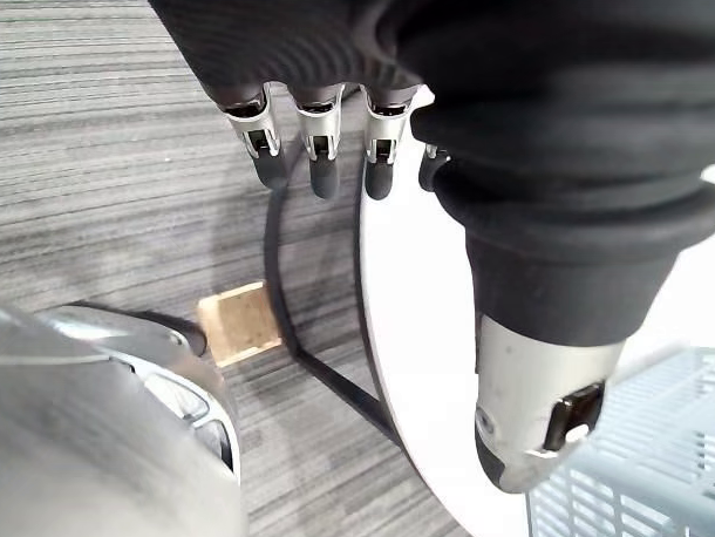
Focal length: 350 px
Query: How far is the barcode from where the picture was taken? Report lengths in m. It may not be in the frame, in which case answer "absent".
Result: absent
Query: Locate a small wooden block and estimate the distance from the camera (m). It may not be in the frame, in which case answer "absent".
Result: column 242, row 320, 0.579m
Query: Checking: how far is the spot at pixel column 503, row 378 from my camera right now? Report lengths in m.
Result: 0.077m
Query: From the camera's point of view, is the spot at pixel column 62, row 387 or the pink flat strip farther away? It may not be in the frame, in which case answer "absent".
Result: absent
